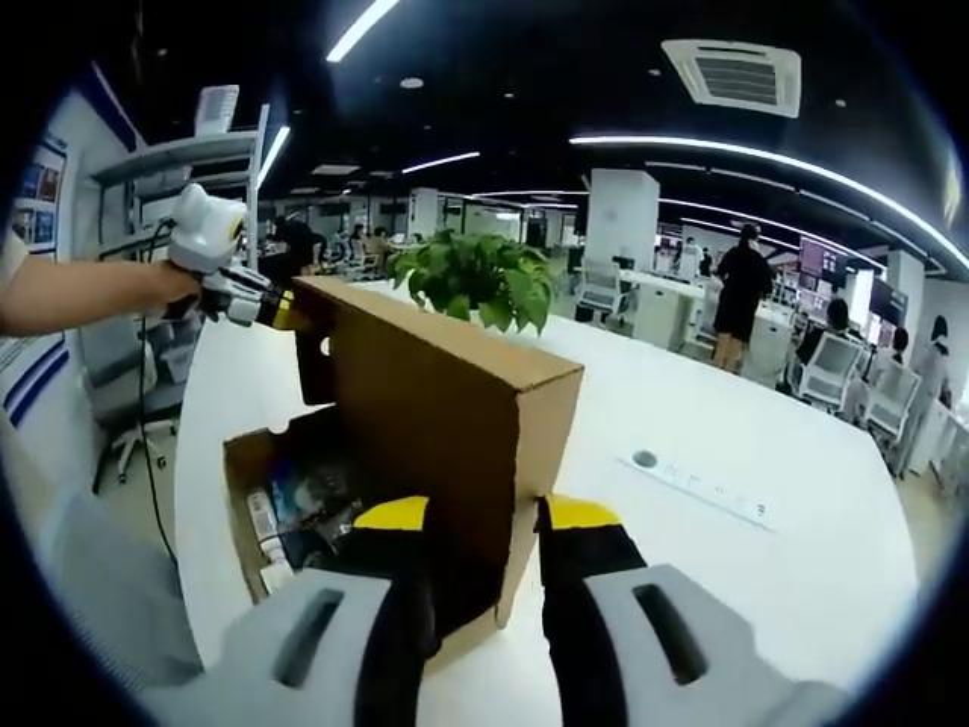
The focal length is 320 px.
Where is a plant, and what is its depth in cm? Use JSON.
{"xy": [492, 276], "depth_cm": 61.5}
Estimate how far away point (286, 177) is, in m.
4.742
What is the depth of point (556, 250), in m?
5.415
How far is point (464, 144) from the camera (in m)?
4.401
